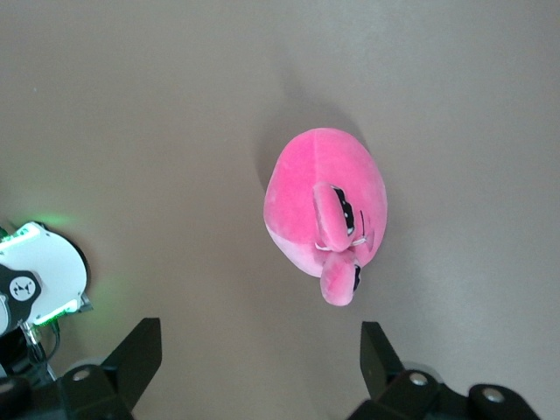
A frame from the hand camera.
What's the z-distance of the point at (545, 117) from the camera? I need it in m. 0.389
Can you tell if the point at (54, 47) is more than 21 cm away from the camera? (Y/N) Y.
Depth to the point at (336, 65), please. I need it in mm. 425
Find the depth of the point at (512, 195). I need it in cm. 42.1
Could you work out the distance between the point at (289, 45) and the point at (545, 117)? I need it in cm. 31.7
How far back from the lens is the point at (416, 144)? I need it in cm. 43.1
